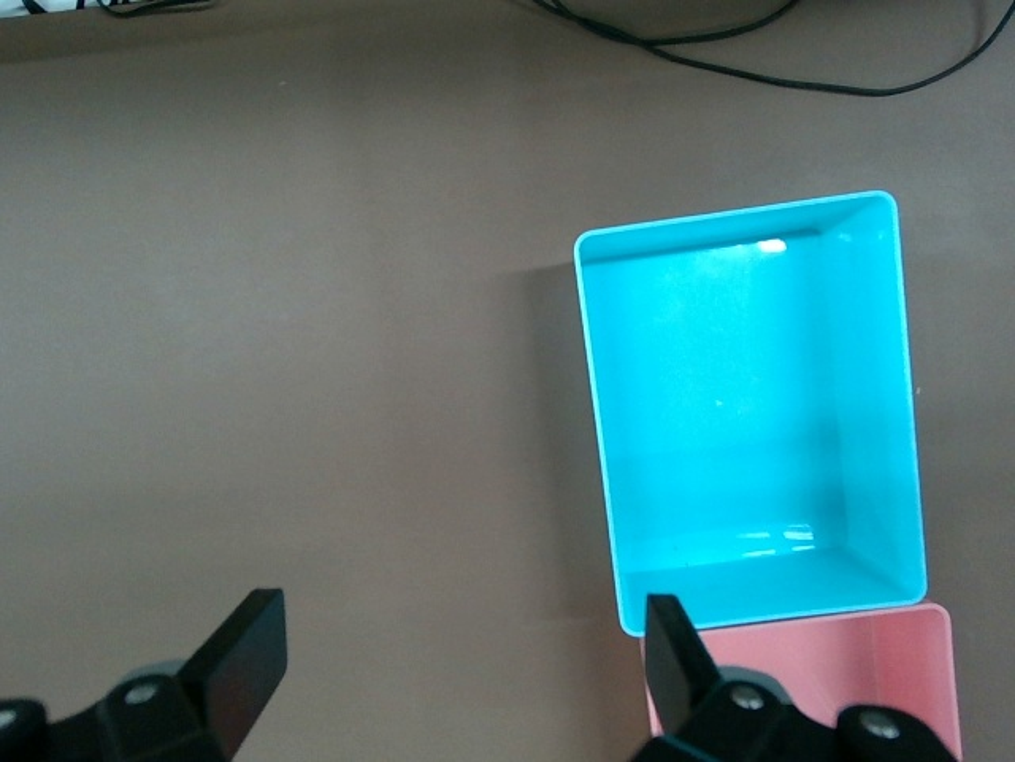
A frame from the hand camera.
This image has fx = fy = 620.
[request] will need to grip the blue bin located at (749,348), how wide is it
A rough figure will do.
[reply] 250 millimetres.
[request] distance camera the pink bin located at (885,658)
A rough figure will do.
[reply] 569 millimetres.
